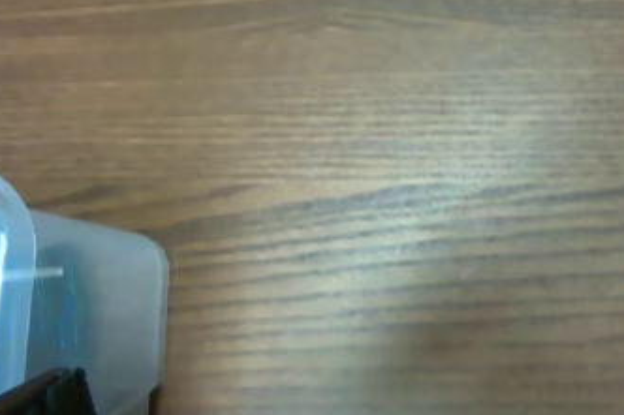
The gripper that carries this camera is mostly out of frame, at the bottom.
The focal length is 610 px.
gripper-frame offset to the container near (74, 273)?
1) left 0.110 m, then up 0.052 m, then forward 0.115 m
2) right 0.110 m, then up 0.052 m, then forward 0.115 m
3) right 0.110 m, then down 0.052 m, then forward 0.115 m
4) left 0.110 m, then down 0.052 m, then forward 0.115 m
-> 4
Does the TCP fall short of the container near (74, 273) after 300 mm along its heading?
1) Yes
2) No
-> 2
